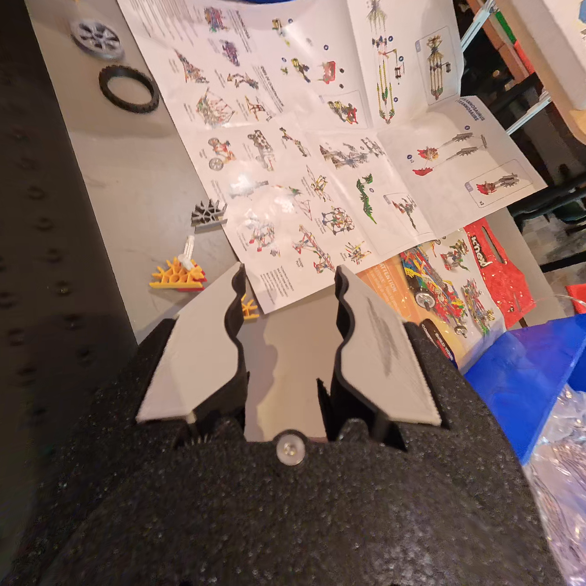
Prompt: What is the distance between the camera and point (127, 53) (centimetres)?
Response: approximately 23.1 cm

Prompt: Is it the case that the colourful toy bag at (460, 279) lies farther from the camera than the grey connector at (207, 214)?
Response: yes

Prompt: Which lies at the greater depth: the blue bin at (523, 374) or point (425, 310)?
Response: point (425, 310)

